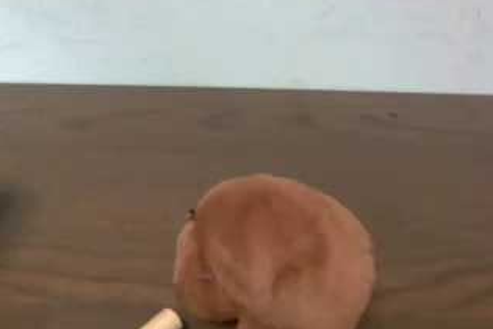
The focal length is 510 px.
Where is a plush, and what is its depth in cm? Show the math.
Pixel: (276, 260)
Edges: (179, 237), (365, 303)
Apparent size = sqrt((365 - 179)**2 + (303 - 237)**2) = 197 px
Actual size ~ 10.4 cm
Distance = focal length * actual size / apparent size = 510 * 10.4 / 197 = 26.9 cm
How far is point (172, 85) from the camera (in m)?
0.592
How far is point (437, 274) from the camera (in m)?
0.333
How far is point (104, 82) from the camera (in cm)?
59.6
